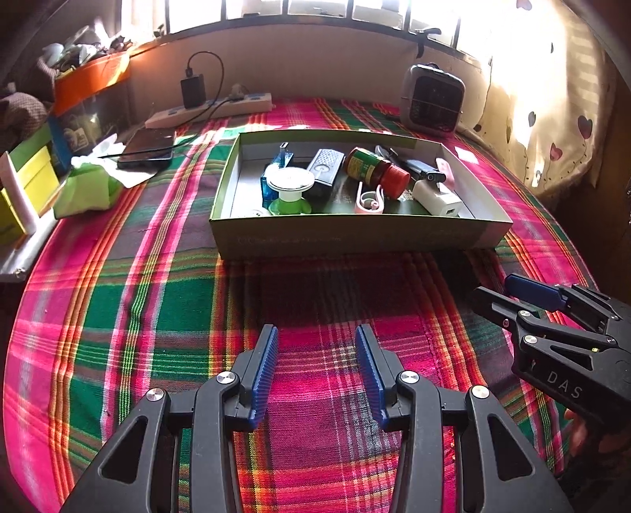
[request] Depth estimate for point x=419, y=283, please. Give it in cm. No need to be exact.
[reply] 16 centimetres
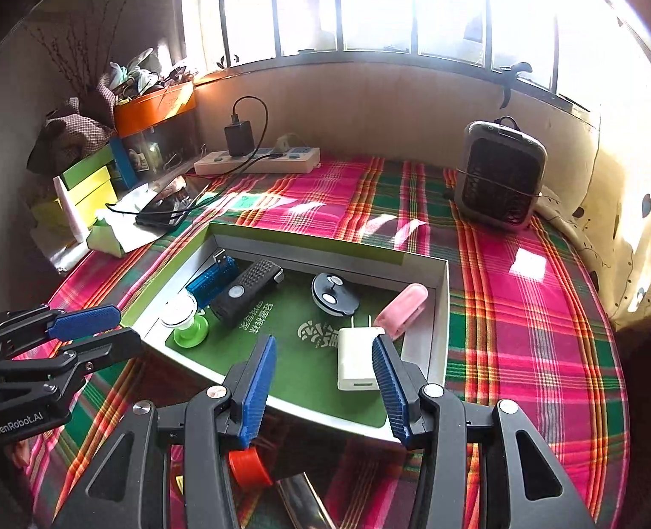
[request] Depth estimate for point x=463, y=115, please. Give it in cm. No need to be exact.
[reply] 38 centimetres
